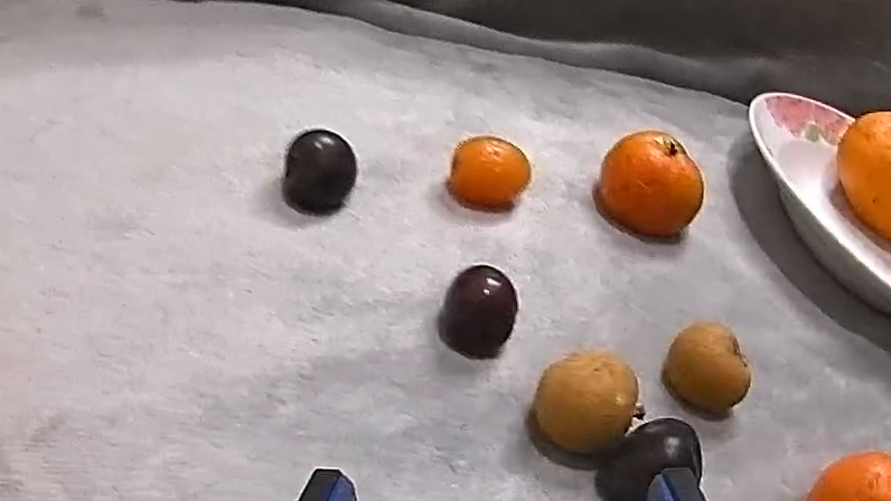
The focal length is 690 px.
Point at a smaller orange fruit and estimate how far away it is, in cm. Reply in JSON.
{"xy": [488, 171], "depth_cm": 23.1}
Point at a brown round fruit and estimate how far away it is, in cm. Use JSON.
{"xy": [705, 364], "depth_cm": 19.8}
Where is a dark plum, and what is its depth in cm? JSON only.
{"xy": [475, 323], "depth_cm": 18.7}
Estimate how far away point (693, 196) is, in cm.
24.9
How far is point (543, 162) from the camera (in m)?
0.271
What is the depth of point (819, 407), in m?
0.223
